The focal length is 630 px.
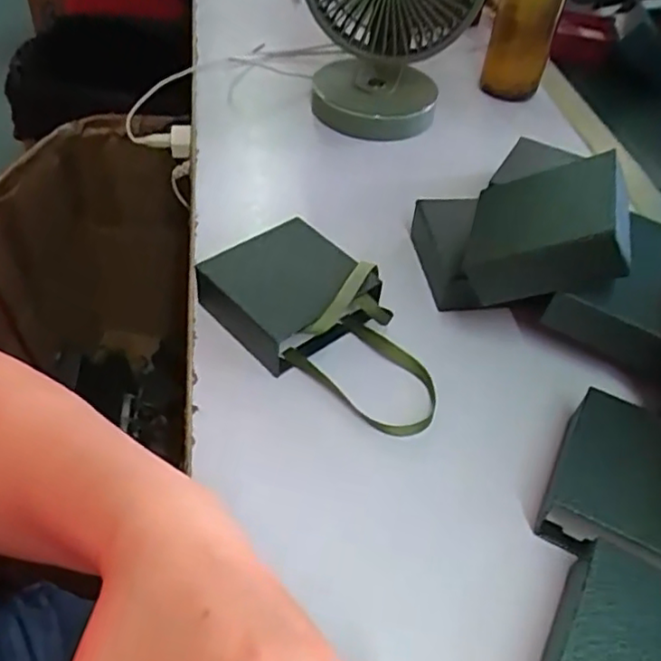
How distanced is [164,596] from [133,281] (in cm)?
107.6

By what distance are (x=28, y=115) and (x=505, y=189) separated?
40.01 inches

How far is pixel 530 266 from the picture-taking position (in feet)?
1.282

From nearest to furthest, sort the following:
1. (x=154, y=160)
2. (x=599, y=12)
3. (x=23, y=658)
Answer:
(x=23, y=658)
(x=599, y=12)
(x=154, y=160)

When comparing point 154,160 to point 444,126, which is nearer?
point 444,126

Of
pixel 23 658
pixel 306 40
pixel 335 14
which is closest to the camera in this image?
pixel 23 658

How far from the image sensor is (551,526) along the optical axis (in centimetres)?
35.2

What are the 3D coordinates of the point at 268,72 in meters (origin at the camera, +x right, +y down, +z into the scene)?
(-0.064, -0.263, 0.646)

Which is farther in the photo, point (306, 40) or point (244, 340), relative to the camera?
point (306, 40)

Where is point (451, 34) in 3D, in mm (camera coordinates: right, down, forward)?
(119, -290, 622)

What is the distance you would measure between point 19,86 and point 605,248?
1.125 m

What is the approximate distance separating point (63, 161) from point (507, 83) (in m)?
0.677

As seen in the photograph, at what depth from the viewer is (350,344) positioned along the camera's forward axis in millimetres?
438

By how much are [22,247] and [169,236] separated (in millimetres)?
257

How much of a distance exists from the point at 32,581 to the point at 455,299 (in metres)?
0.385

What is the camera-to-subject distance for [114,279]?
1211 mm

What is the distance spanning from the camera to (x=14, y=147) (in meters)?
2.572

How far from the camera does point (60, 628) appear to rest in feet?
1.437

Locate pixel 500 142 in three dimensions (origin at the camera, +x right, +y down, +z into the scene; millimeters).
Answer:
(169, -187, 630)

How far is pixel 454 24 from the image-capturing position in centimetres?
62.0

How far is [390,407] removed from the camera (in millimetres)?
391

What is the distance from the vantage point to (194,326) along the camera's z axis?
428 millimetres

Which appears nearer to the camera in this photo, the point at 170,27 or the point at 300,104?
the point at 300,104
